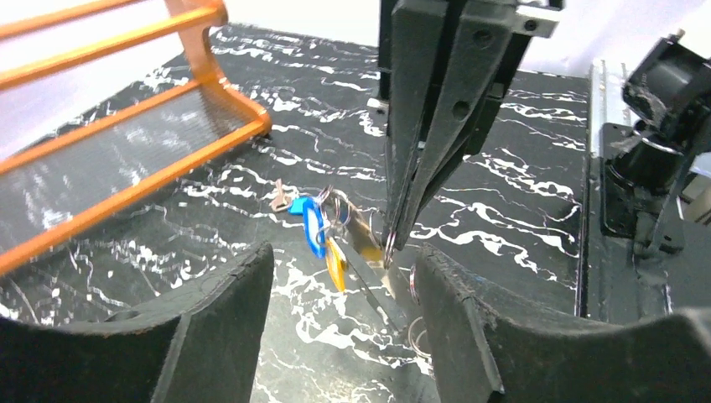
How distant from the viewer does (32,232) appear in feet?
1.29

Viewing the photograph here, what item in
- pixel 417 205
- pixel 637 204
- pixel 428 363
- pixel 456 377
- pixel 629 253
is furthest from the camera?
pixel 637 204

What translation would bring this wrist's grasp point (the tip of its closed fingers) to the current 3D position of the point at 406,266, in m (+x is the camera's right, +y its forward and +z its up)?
(0.057, 0.200, -0.041)

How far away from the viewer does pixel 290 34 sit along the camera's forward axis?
735 millimetres

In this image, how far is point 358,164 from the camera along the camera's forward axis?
1.482 feet

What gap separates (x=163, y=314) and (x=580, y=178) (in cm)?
46.8

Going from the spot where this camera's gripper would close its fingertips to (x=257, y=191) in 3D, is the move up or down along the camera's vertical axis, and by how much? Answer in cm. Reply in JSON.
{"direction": "up", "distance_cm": 3.3}

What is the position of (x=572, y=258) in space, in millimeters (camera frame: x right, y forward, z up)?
(216, 348, -51)

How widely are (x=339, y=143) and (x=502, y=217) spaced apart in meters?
0.22

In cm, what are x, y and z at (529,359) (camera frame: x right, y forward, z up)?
(2.9, 5.7, -2.5)

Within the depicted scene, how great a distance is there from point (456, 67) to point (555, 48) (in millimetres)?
578

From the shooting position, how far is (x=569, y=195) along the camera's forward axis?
0.40 m

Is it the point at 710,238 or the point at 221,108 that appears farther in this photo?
the point at 221,108

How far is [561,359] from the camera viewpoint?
0.163ft

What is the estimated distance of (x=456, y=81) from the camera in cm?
16.6

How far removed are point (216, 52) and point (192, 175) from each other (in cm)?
35.4

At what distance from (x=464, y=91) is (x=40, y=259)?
439 mm

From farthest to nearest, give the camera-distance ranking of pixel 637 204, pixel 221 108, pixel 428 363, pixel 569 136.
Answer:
1. pixel 221 108
2. pixel 569 136
3. pixel 637 204
4. pixel 428 363

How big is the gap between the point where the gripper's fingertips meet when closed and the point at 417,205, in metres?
0.06

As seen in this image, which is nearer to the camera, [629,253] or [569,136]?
[629,253]

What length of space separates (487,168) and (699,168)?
0.25 metres

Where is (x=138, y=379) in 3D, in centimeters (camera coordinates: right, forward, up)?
(-3.3, 5.7, -2.8)

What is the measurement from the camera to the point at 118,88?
60.7 cm

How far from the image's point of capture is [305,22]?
0.76 metres

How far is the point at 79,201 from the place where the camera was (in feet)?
1.39

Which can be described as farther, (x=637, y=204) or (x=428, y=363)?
(x=637, y=204)

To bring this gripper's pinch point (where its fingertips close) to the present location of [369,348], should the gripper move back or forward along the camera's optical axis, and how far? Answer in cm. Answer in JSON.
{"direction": "forward", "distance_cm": 14.7}
